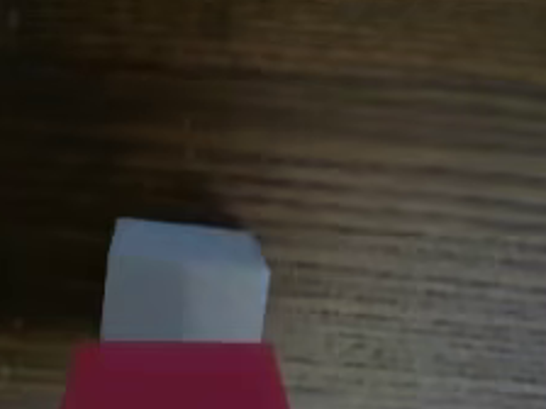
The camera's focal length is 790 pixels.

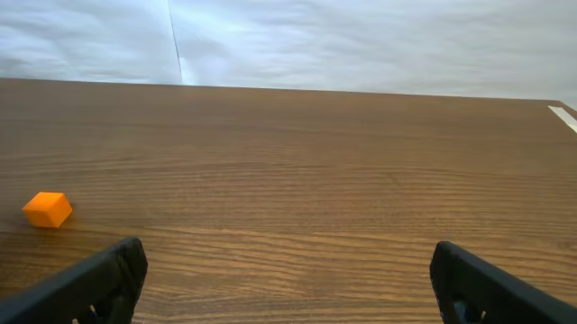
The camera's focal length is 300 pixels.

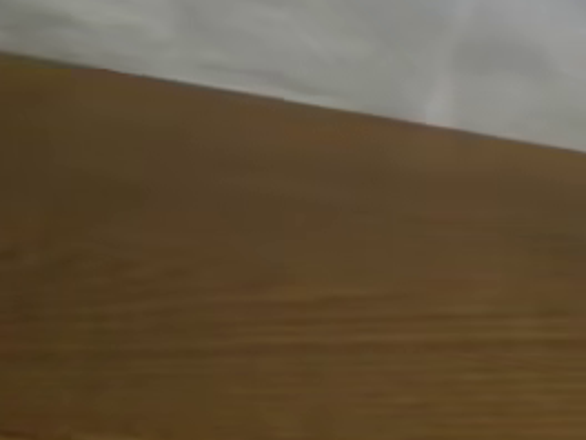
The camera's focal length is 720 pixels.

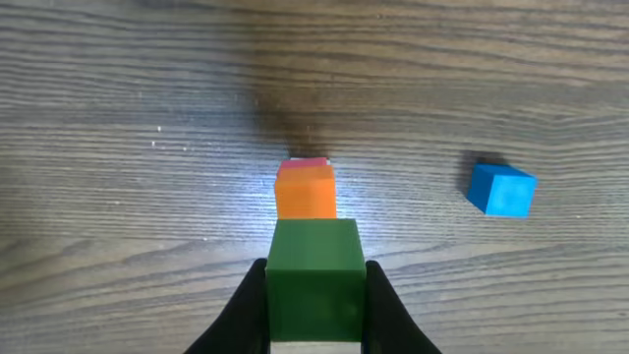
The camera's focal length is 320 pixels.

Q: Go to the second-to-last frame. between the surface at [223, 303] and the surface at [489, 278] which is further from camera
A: the surface at [489, 278]
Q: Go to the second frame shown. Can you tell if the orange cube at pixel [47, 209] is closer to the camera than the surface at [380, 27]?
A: yes
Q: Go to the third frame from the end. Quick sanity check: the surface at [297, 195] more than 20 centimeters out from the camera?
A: yes
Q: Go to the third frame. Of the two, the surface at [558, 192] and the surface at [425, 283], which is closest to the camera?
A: the surface at [425, 283]
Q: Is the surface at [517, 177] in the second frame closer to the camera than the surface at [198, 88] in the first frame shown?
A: no
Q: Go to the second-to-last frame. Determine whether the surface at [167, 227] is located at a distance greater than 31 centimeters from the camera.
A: yes
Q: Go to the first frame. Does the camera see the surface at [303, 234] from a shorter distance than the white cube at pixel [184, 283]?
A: no
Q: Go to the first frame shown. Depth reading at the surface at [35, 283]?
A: 14.7 centimeters
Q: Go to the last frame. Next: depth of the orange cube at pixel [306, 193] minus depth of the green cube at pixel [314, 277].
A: 5.6 centimeters
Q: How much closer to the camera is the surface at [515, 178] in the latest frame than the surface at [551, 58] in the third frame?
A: 47.6 centimeters
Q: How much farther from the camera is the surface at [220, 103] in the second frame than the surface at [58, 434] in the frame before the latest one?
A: 26.6 centimeters
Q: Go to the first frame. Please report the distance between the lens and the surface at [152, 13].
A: 14.2 centimeters
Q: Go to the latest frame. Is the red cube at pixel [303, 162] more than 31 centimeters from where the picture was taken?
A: no
